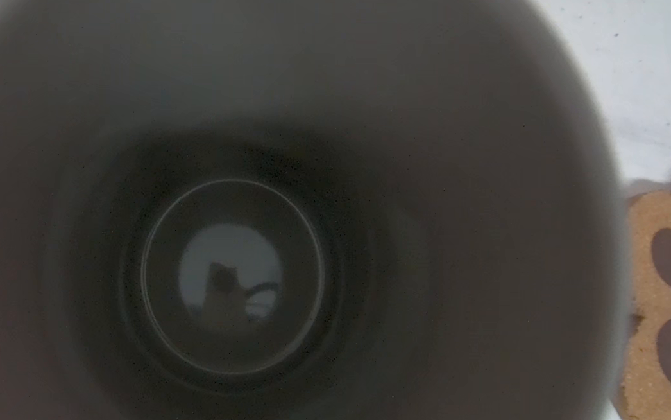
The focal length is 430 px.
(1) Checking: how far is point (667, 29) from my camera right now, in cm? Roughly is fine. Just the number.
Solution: 24
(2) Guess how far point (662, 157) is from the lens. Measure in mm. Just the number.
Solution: 224
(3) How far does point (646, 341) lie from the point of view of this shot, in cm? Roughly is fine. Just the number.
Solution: 20
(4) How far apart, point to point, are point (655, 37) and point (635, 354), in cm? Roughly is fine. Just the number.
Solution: 13
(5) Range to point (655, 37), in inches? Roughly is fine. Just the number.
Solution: 9
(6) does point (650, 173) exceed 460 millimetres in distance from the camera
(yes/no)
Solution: no
